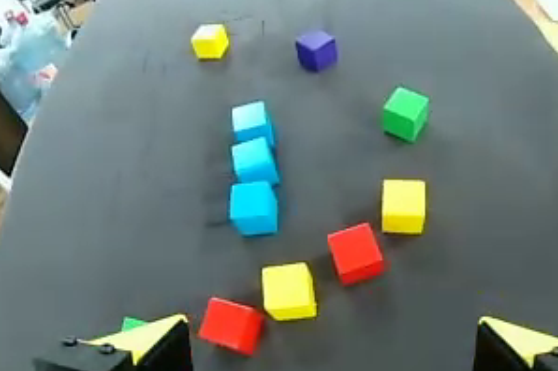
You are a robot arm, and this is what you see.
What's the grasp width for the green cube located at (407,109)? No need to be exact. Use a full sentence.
The span of the green cube located at (407,109) from edge to edge is 4 centimetres.
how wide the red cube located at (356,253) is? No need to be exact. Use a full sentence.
The red cube located at (356,253) measures 3 centimetres across.
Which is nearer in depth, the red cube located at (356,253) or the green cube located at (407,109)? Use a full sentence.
Between the red cube located at (356,253) and the green cube located at (407,109), the one that comes first in depth is the red cube.
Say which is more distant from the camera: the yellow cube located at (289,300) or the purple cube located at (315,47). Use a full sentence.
Comparing the yellow cube located at (289,300) with the purple cube located at (315,47), the object at greater depth is the purple cube.
